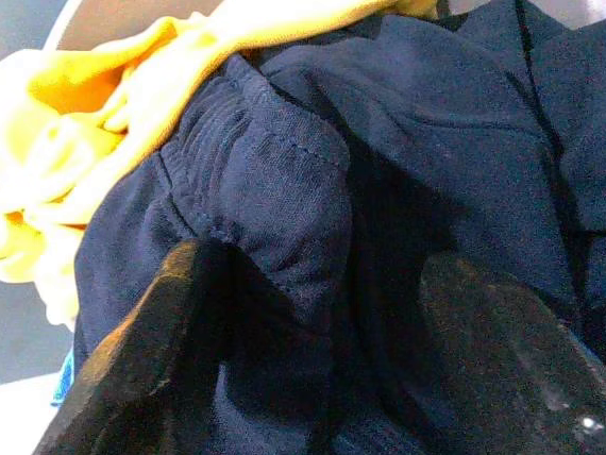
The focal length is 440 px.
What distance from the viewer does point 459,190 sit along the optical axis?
0.368ft

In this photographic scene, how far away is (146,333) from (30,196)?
0.120 meters

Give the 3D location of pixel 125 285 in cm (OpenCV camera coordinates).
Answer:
(-4.6, 1.5, 11.2)

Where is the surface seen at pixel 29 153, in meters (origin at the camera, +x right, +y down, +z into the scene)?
(-0.099, -0.027, 0.155)

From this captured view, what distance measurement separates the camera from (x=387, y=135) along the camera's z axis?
0.116 metres

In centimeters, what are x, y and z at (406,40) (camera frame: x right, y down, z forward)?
(3.6, -6.5, 15.2)

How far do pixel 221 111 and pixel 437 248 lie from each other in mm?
67

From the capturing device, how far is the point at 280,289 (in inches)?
3.47

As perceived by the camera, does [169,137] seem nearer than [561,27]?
Yes

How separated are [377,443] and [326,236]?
0.169 feet

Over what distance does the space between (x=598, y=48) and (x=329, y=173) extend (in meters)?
0.101

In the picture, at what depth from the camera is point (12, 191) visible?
0.528 feet

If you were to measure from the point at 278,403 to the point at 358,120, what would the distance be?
0.075 metres

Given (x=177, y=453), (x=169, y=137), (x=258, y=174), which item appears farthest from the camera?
(x=169, y=137)

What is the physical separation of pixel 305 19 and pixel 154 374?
143 mm

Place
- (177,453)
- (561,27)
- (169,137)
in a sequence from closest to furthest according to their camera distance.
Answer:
(177,453) → (169,137) → (561,27)

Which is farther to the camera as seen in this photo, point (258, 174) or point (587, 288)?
point (587, 288)

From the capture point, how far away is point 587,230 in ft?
0.356

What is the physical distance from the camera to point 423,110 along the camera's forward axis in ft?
0.404

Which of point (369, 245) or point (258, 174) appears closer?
point (258, 174)

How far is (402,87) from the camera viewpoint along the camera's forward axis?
0.433 feet

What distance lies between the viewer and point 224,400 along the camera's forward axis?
9.4 cm

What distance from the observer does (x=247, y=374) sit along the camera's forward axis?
0.304ft
